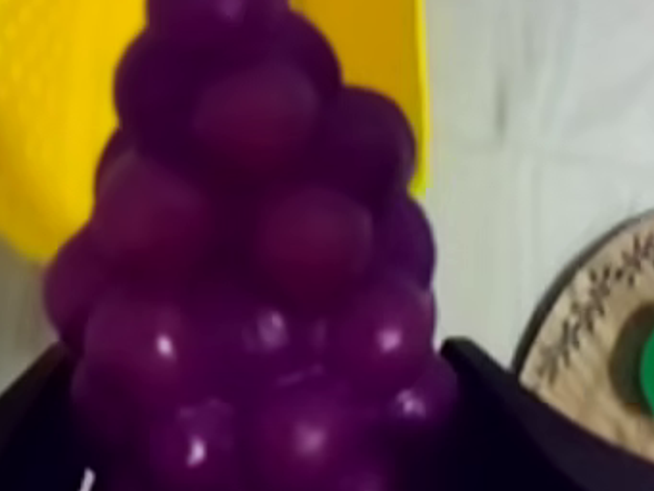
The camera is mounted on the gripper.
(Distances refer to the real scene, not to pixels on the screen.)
Euclidean pixel (449, 98)–pixel (438, 177)	0.05 m
closer to camera (pixel (438, 177) vs pixel (54, 0))	pixel (54, 0)
pixel (6, 351) z distance from camera	0.36 m
pixel (54, 0) / pixel (6, 351) distance	0.19 m
measured depth of pixel (516, 236)	0.44 m
camera range to pixel (449, 98)	0.44 m
